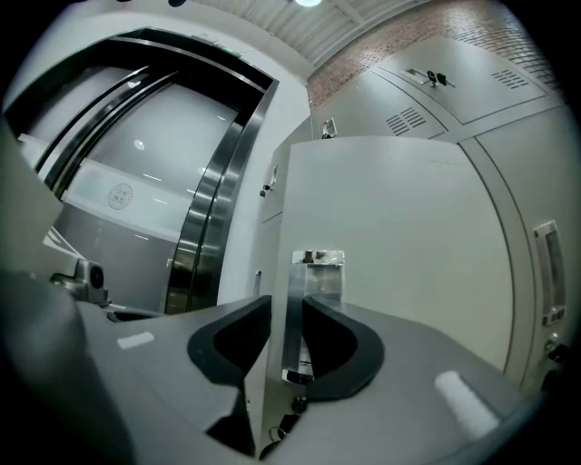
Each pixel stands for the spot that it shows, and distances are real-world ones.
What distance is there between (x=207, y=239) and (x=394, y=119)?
0.588 m

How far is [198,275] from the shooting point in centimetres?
36.7

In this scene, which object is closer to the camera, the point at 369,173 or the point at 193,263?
the point at 369,173

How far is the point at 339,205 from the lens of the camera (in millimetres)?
125

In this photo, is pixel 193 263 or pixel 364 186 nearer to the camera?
pixel 364 186

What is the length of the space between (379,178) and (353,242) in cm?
7.5

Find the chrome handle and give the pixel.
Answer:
(317,282)

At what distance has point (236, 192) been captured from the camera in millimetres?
521

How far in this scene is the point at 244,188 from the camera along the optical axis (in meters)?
0.560

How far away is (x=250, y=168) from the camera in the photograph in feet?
1.979

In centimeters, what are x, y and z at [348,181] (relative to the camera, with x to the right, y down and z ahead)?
(5.9, -5.0, 13.0)

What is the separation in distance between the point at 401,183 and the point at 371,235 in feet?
0.227

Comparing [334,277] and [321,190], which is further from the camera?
[321,190]

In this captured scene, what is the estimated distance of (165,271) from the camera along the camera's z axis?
0.449 metres

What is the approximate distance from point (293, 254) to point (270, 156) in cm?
74.7

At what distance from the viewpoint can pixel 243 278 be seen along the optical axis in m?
0.462

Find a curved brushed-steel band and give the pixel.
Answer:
(204, 235)

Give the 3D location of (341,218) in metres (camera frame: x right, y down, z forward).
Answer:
(0.048, -0.011, 0.122)

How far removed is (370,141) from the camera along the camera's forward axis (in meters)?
0.137
